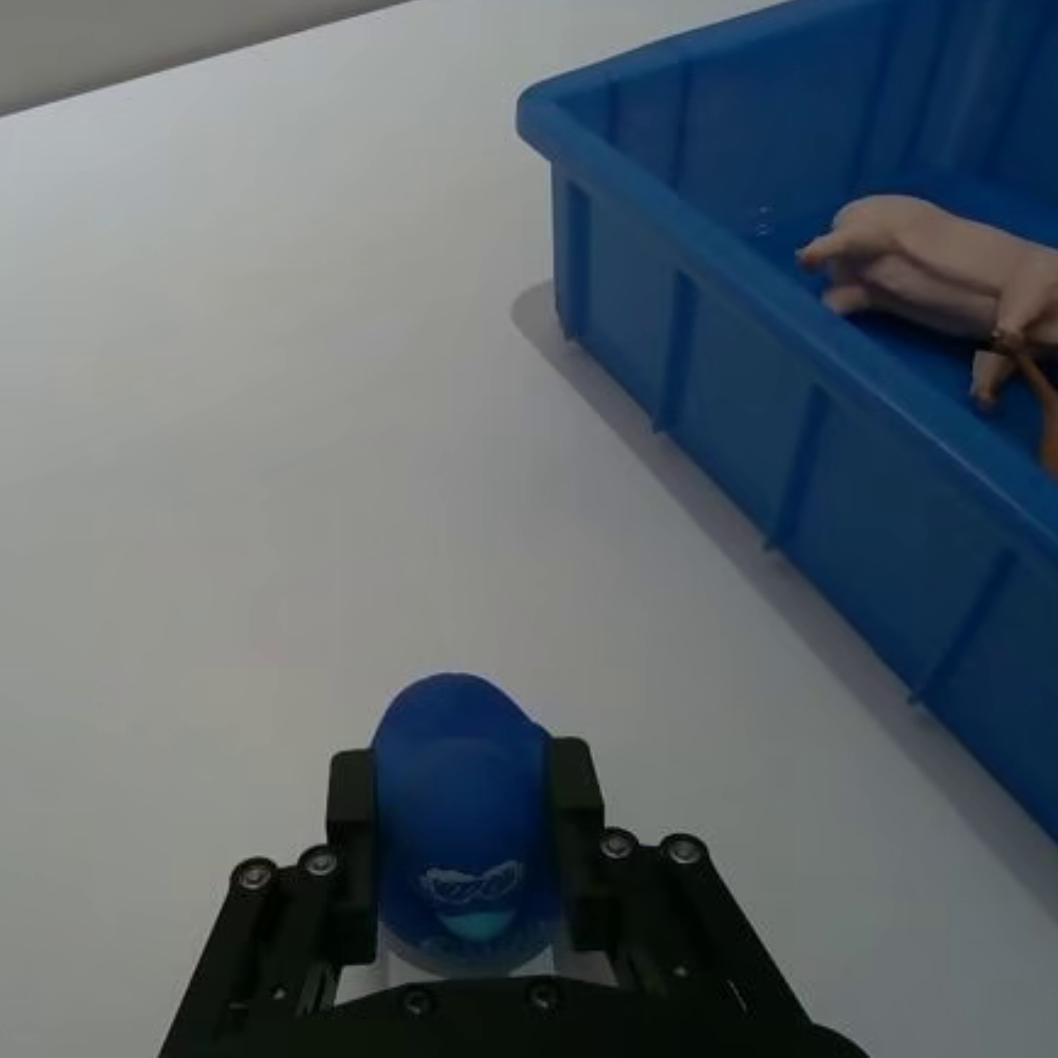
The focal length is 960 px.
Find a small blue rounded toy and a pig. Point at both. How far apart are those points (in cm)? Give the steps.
Small blue rounded toy: pixel (457, 825), depth ≈ 15.1 cm
Pig: pixel (978, 276), depth ≈ 24.6 cm
Gap in the image plane ≈ 17.4 cm
Depth gap = 24.6 - 15.1 = 9.5 cm
Distance = √(gap in the image plane² + depth gap²) = √(17.4² + 9.5²) = 19.8 cm
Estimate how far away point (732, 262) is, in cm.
19.1
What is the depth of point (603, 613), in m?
0.22
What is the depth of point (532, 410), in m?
0.27
